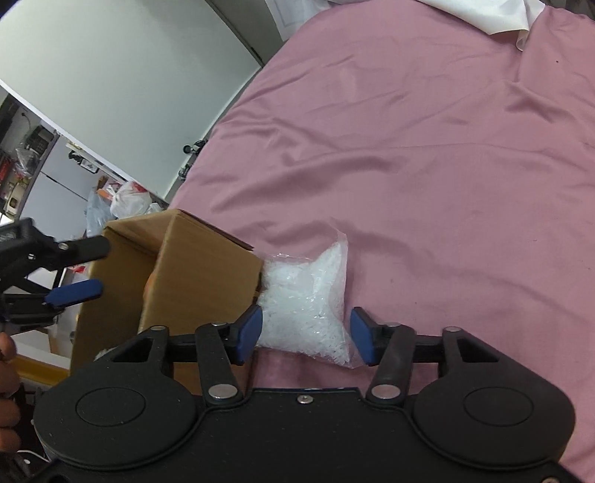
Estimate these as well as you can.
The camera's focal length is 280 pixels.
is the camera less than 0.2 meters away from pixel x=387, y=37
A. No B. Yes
A

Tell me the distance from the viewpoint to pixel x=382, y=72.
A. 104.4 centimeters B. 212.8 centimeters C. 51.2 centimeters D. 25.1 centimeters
D

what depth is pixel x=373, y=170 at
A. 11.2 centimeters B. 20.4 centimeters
B

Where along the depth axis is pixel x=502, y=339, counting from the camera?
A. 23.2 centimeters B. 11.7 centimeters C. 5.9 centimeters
B

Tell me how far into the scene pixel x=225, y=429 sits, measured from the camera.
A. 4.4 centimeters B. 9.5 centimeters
A

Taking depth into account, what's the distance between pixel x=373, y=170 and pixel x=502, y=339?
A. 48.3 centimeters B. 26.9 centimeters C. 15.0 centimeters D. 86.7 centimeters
C

